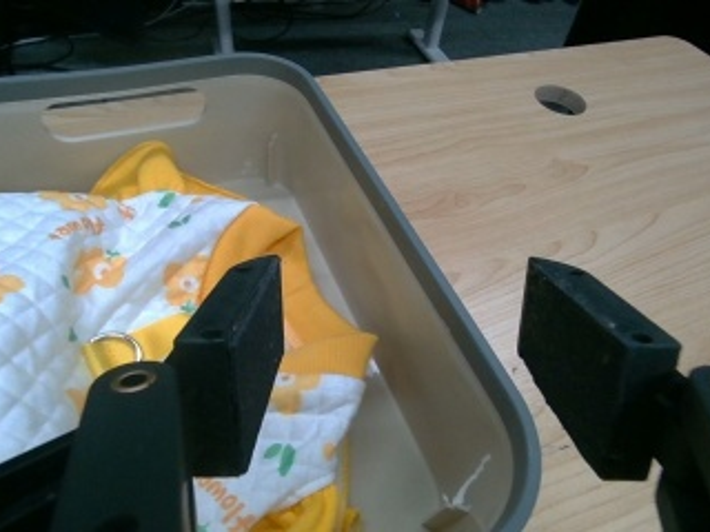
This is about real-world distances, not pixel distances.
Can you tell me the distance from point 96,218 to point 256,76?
0.118 meters

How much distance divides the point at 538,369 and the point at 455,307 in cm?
8.1

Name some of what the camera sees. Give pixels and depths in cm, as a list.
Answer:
- crumpled white quilted garment (43,275): 18.7 cm
- grey plastic bin (409,267): 20.1 cm

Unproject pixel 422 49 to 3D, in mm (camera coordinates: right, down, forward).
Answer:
(239, -768, 1697)

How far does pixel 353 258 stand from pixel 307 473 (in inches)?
4.34

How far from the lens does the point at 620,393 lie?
0.072 metres

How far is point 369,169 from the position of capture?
0.721ft

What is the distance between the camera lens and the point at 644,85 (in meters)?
0.484

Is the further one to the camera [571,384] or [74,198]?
[74,198]

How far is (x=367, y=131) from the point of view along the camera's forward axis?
382 millimetres

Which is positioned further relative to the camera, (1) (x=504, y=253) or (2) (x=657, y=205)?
(2) (x=657, y=205)

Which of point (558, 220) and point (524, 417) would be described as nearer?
point (524, 417)

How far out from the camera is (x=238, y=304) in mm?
81

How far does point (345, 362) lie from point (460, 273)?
0.406 ft

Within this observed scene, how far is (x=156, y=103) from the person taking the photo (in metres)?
0.271

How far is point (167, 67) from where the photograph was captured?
0.251 meters

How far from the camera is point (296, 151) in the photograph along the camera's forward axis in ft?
0.962

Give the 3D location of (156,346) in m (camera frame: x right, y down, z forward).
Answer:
(-0.088, 0.036, 0.213)
